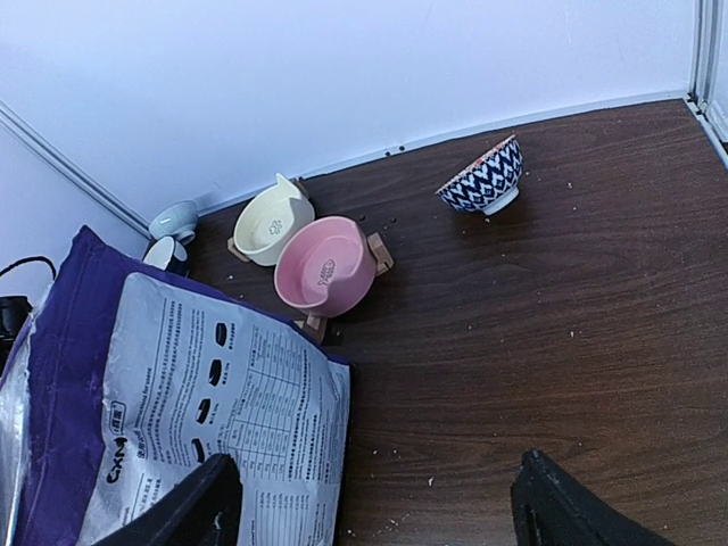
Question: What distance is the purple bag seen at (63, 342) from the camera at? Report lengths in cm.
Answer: I'd say 16.0 centimeters.

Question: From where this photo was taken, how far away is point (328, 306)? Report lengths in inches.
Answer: That's 17.0 inches.

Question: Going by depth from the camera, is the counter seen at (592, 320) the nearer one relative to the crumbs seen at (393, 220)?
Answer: Yes.

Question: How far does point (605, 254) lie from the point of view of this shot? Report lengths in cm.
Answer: Its depth is about 35.7 centimeters.

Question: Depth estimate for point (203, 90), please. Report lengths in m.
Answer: 0.534 meters or so.

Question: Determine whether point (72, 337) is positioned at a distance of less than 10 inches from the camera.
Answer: Yes.

